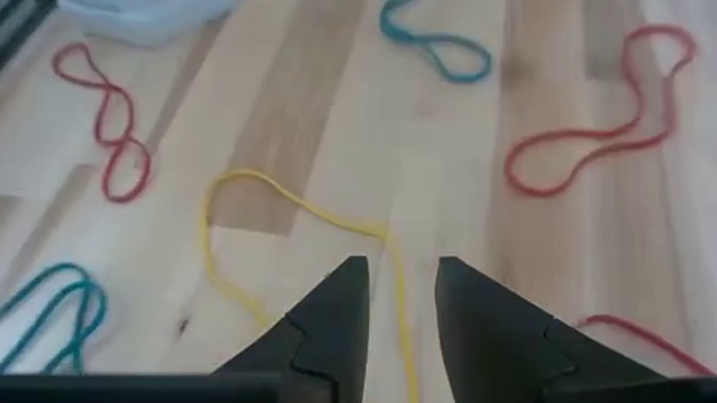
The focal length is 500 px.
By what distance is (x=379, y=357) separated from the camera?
0.197m

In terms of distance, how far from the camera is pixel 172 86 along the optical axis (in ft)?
0.981

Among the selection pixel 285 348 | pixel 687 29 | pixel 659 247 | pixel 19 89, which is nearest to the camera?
pixel 285 348

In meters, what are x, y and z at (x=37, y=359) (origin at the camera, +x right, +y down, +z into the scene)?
(-0.138, 0.068, 0.213)

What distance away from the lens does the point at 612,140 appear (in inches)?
9.48

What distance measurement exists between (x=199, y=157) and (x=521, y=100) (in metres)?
0.173

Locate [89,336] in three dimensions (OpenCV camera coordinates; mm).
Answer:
(-117, 59, 216)

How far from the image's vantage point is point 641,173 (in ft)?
0.751

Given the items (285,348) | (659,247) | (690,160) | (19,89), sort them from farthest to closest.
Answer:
1. (19,89)
2. (690,160)
3. (659,247)
4. (285,348)

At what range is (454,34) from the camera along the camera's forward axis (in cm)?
29.6

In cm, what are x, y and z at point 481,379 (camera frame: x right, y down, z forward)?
(1.9, 2.8, 7.9)

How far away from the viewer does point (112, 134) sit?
0.929 ft

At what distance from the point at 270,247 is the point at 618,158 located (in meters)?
0.169

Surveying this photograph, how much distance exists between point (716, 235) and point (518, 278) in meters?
0.085

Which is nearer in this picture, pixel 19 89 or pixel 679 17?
pixel 679 17

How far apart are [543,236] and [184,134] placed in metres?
0.194

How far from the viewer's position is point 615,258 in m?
0.208

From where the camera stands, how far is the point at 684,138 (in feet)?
0.776

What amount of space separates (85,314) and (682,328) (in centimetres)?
24.8

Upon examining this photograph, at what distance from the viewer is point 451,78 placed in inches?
10.86

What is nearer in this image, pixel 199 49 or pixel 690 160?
pixel 690 160

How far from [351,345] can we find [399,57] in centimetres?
24.5
